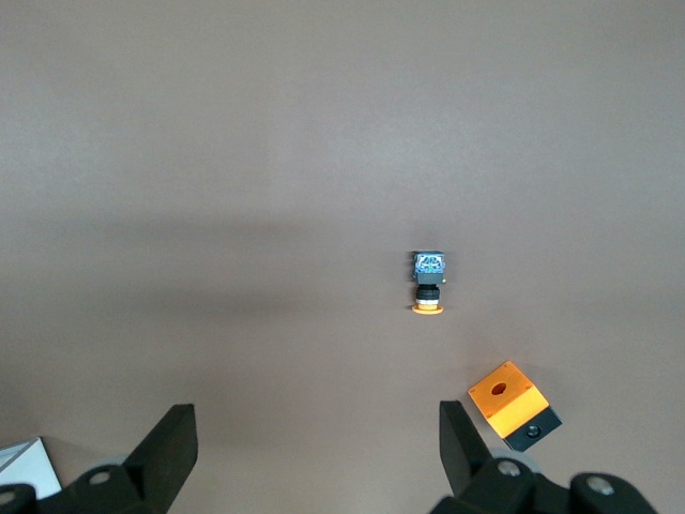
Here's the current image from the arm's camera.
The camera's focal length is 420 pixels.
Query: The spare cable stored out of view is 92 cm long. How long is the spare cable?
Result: 92 cm
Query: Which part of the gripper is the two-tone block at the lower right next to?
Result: The right-hand black finger
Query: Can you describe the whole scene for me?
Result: The camera looks at a plain grey surface with a small blue, black and yellow item near the middle and an orange and black block at the lower right. Two black gripper fingers reach in from the bottom edge. Part of a white, angular object shows in the lower left corner.
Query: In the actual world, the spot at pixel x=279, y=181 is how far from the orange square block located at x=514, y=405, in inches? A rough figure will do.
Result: The Euclidean distance from the spot at pixel x=279, y=181 to the orange square block located at x=514, y=405 measures 15 inches.
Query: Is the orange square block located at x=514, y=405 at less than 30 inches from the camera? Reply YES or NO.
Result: YES
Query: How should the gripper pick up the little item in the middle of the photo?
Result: Close the fingers gently around its sides and lift it straight up.
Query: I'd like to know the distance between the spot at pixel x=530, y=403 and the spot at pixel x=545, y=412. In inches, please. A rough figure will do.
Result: Measured point to point, the spot at pixel x=530, y=403 and the spot at pixel x=545, y=412 are 1 inch apart.
